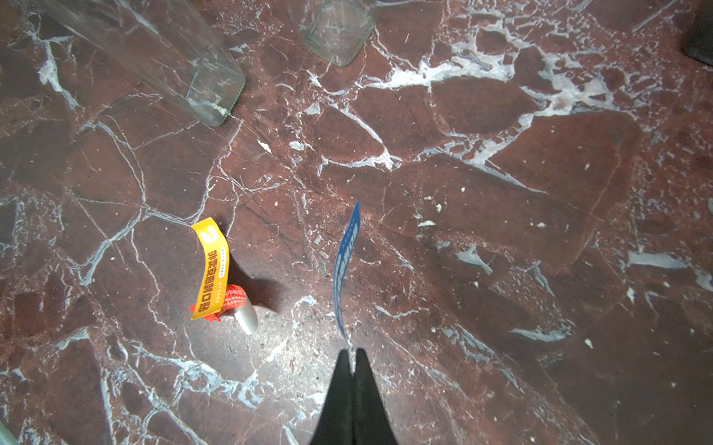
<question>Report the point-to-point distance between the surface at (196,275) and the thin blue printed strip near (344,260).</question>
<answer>Roughly 4.8 in</answer>
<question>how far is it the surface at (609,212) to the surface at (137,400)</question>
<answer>Roughly 14.6 in</answer>
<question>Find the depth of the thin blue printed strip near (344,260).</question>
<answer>Roughly 7.4 in</answer>
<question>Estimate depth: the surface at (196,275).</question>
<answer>Roughly 8.0 in</answer>
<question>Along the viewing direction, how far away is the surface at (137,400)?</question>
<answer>Roughly 7.7 in</answer>
